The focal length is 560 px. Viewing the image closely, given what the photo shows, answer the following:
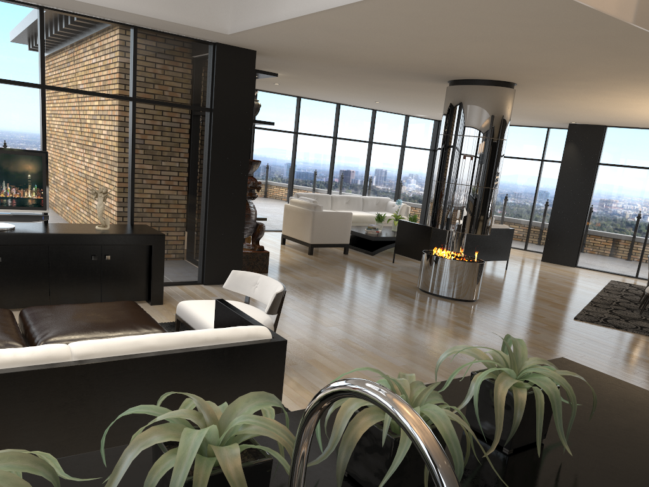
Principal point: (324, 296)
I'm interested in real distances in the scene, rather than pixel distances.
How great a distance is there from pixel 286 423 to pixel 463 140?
6.55 meters

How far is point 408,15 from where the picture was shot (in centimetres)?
414

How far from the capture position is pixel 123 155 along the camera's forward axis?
5967mm

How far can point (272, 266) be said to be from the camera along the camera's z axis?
8.30m

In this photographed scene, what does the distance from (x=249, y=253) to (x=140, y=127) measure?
7.21 feet

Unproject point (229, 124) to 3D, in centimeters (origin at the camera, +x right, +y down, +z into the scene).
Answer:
(-109, -198, 642)

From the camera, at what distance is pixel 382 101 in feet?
34.6

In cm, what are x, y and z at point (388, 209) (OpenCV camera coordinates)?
(146, -199, 1273)

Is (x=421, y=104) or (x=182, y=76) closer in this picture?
(x=182, y=76)

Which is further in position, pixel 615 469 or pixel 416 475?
pixel 615 469

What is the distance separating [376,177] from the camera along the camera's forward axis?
12959 millimetres

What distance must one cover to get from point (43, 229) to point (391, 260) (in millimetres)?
5928

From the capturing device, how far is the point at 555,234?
11.3m

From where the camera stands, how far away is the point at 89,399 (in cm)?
238

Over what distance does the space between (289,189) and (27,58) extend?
22.3 ft

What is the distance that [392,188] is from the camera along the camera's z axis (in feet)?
43.6

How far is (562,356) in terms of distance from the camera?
554 cm

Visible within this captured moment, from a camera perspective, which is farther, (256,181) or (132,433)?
(256,181)

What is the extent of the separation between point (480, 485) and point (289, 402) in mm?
2808

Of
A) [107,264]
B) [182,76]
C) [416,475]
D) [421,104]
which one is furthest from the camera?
[421,104]

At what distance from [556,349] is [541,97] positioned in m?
3.87

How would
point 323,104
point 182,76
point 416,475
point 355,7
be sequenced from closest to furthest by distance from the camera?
point 416,475
point 355,7
point 182,76
point 323,104

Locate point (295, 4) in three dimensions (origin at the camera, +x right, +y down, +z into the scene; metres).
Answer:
(-0.24, -2.38, 4.57)
